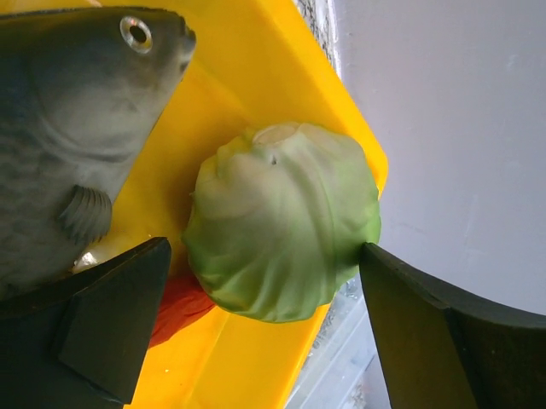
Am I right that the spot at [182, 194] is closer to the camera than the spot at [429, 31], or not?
yes
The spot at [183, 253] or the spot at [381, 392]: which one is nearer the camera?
the spot at [183, 253]
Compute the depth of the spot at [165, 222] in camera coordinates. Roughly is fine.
roughly 164 millimetres
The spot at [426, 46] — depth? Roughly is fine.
roughly 201 millimetres
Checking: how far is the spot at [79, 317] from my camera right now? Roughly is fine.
roughly 84 millimetres
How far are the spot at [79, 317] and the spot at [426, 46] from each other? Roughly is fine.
roughly 223 millimetres
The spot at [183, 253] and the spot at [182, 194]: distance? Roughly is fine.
roughly 32 millimetres
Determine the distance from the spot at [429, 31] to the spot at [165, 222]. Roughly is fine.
roughly 185 millimetres
